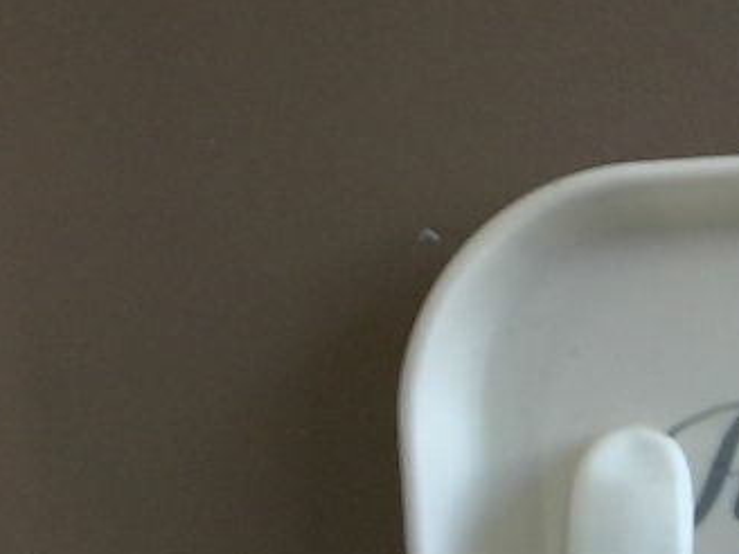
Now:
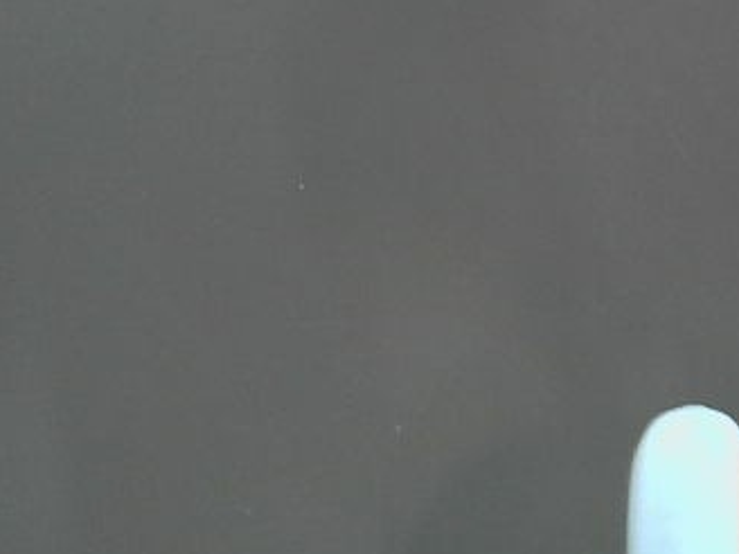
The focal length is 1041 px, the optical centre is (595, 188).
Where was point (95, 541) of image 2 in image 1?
out of view
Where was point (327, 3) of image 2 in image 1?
out of view
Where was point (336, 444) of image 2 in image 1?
out of view
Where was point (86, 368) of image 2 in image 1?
out of view
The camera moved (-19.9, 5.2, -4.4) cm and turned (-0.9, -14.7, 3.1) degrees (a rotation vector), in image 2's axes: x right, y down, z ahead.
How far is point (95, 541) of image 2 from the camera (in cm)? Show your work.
Match in image 1: out of view, so can't triangulate
Depth by eye ~ 33.2 cm
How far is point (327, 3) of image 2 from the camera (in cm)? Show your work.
Match in image 1: out of view, so can't triangulate
Depth by eye ~ 30.0 cm
